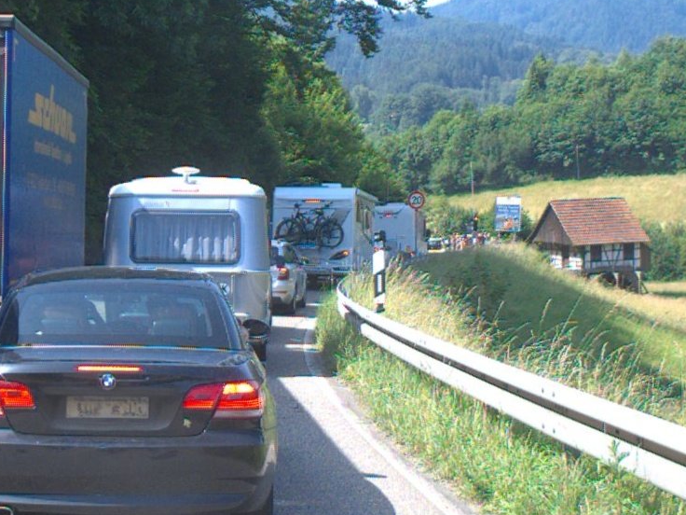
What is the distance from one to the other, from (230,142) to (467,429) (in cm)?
5794

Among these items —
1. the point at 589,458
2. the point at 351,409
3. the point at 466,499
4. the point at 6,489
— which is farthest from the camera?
the point at 351,409

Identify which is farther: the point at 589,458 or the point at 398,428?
the point at 398,428

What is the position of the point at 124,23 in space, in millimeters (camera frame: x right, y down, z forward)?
(-6252, -6389, 42775)

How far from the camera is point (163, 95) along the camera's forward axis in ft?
175

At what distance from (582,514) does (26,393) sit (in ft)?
9.45

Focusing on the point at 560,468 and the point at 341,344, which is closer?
the point at 560,468

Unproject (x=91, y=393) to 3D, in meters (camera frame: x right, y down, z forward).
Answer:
(-1.21, 0.63, 7.24)

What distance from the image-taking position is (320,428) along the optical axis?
12520mm

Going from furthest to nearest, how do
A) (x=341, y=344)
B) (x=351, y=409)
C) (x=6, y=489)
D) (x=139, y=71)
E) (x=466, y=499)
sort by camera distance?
1. (x=139, y=71)
2. (x=341, y=344)
3. (x=351, y=409)
4. (x=466, y=499)
5. (x=6, y=489)

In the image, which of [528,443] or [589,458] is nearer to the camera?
[589,458]

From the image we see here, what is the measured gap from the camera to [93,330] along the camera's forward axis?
8954 mm

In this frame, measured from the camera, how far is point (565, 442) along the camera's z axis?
380 inches

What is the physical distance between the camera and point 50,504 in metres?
7.10

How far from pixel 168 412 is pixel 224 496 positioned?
47 cm

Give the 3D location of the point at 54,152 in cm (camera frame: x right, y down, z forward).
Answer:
(-407, -142, 2104)

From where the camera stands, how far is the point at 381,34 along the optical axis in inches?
2909

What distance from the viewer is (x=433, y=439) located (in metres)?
11.0

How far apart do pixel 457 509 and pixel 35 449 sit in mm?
2755

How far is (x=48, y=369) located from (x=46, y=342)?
1.26 ft

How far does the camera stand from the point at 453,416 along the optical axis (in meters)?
10.8

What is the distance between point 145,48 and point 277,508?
46026mm

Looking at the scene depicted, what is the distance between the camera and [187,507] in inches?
283
